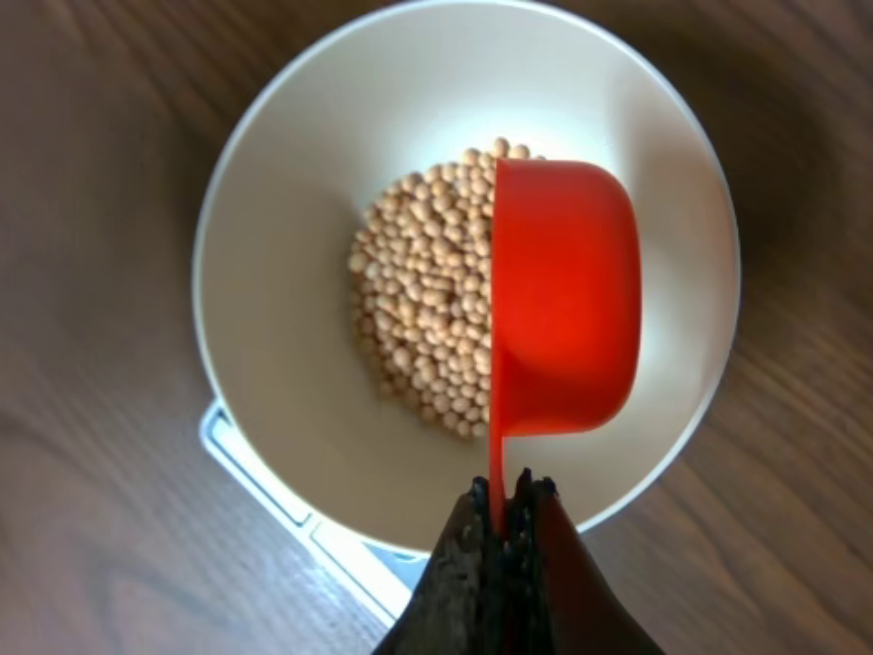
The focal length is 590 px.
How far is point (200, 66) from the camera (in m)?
0.308
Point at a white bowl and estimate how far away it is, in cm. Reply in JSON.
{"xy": [437, 75], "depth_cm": 20.0}
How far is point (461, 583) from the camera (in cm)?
6.5
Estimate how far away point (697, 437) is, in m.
0.256
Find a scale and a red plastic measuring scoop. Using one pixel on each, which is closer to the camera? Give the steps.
Scale: pixel (377, 572), depth ≈ 27.2 cm
Red plastic measuring scoop: pixel (566, 270), depth ≈ 9.5 cm
Depths: 9.5 < 27.2
Answer: red plastic measuring scoop
